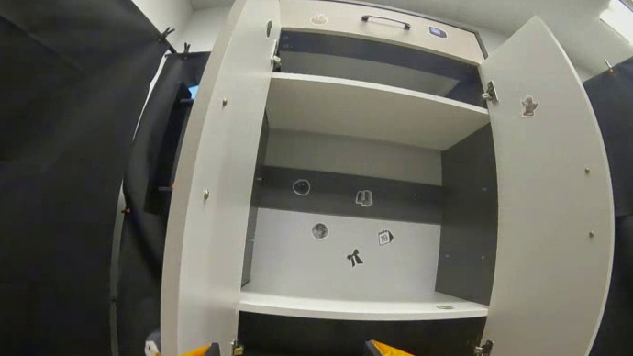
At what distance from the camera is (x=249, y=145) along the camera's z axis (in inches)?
16.76

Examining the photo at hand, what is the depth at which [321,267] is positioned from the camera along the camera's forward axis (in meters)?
0.76

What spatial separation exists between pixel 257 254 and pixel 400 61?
0.70 m

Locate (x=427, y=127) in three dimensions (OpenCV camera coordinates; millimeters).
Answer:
(282, -152, 707)

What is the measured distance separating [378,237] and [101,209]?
921 mm

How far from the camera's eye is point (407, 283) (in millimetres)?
756

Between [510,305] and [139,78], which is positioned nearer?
[510,305]

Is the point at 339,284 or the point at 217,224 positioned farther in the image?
the point at 339,284

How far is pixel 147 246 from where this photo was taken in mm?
905

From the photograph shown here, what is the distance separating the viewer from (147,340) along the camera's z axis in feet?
1.35

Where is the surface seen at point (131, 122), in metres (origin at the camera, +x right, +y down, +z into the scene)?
(-0.730, -0.282, 0.993)

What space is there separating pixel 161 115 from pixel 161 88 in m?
0.17

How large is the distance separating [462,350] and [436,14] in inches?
102.47

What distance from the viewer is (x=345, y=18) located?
63.0cm

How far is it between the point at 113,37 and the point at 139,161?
61.6 cm

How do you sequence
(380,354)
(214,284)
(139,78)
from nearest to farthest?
(380,354) → (214,284) → (139,78)

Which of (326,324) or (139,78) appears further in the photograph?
(139,78)

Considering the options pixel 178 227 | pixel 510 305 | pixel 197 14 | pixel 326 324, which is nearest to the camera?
pixel 178 227

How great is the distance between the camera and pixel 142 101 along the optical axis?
3.465ft

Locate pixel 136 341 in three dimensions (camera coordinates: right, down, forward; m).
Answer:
(-0.706, 0.697, 0.807)

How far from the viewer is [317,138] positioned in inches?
32.82

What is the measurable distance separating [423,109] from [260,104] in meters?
0.37

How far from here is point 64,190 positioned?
0.66 metres
